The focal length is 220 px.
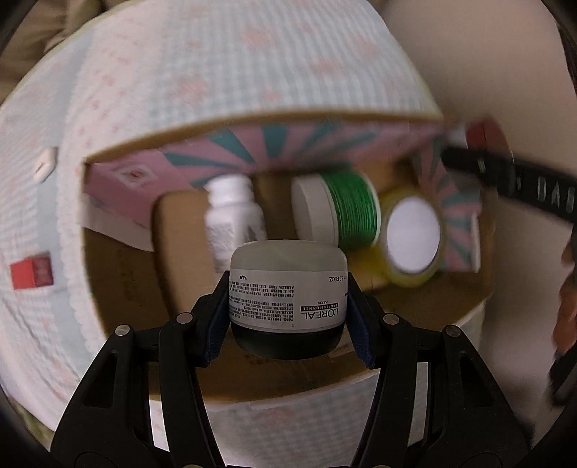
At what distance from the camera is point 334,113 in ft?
0.432

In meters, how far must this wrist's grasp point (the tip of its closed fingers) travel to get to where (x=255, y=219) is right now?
0.058

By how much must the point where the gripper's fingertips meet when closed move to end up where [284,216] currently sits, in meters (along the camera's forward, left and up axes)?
(0.065, 0.003, 0.041)

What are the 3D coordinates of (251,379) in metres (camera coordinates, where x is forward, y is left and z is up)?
(0.105, 0.021, -0.092)

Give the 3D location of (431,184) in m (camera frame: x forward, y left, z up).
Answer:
(0.179, -0.139, 0.038)

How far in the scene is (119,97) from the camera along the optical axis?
7.17 inches

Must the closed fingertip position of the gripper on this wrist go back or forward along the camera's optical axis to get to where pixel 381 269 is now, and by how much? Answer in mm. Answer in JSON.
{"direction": "forward", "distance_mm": 41}

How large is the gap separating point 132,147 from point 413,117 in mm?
206

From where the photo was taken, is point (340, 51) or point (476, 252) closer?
point (476, 252)

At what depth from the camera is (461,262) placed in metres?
0.151

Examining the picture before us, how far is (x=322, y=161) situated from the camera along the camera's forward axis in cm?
19.5

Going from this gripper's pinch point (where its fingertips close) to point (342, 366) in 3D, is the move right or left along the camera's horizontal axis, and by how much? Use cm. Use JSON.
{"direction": "right", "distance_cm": 3.1}

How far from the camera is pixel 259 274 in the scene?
0.279 ft

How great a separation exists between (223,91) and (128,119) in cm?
11.7

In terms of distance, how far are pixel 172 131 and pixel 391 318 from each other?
152 millimetres

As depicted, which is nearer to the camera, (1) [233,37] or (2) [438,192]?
(2) [438,192]

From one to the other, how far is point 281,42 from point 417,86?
20.3 cm

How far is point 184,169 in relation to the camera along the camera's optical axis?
0.517 feet

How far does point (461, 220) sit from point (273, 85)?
0.232 meters

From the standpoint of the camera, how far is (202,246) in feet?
0.604

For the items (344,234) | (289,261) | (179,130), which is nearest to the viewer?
(289,261)

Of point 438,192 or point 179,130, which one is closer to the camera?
point 179,130

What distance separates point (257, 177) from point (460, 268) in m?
0.206

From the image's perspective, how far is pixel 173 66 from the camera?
0.639 feet

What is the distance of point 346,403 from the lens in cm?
18.7

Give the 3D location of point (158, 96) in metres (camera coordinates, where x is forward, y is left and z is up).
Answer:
(0.190, 0.148, 0.146)

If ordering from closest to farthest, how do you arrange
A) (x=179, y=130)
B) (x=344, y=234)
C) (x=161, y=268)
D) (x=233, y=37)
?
(x=179, y=130) < (x=344, y=234) < (x=161, y=268) < (x=233, y=37)
